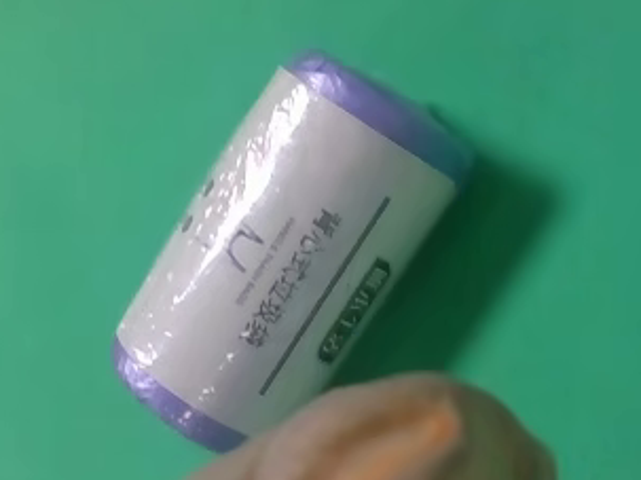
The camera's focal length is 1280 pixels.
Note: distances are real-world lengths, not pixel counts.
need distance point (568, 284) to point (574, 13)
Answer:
Roughly 8.8 centimeters.
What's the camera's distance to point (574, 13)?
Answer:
It's 39.8 centimeters away.
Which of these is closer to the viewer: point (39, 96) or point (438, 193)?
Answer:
point (438, 193)
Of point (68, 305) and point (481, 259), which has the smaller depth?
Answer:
Point (481, 259).
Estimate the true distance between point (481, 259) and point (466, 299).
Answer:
Estimated: 1.3 centimeters.
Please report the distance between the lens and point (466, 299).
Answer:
38.7 centimeters, roughly.
